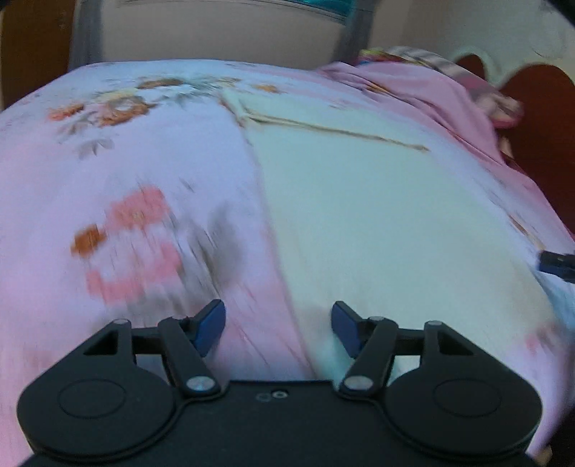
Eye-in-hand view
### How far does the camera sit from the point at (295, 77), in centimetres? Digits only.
81.1

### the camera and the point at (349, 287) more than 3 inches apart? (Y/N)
Y

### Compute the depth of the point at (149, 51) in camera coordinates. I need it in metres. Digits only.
1.294

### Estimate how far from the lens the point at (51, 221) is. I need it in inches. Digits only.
6.5

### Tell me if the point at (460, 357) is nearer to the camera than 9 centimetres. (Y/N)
Y

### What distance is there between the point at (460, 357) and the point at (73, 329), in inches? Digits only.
7.2

